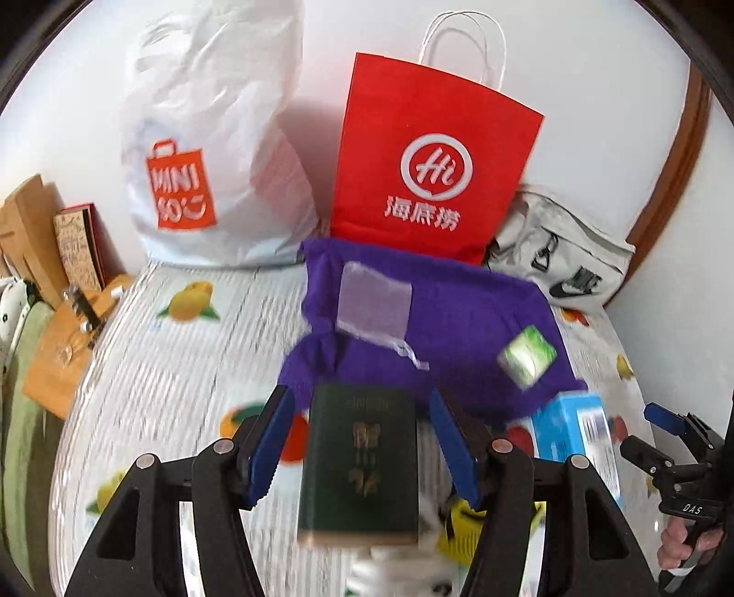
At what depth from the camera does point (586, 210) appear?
0.43m

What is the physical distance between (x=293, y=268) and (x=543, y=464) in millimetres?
344

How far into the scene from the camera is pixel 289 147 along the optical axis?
259 millimetres

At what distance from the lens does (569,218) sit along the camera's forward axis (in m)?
0.33

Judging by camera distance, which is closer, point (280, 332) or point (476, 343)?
point (280, 332)

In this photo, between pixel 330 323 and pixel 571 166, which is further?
pixel 571 166

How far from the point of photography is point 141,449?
0.585 feet

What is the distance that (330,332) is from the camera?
25.7 cm

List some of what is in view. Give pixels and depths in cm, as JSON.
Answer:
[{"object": "dark green booklet", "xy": [362, 459], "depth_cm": 17.0}, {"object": "green tissue pack", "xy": [528, 354], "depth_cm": 29.8}, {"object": "purple towel", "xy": [464, 321], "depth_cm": 35.0}, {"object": "sheer drawstring pouch", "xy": [374, 302], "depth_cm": 32.8}]

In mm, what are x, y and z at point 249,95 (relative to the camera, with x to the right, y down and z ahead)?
(-96, -190, 170)

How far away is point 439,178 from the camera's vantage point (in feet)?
0.97

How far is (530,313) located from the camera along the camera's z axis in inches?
14.45

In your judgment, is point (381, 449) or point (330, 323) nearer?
point (381, 449)

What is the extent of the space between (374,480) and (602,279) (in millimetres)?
512

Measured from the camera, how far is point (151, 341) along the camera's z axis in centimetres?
24.9

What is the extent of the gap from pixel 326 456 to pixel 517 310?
35.0 cm

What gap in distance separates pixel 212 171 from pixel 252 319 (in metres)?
0.16

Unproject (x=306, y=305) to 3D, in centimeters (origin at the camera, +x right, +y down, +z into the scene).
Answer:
(-5.6, -1.4, 27.8)
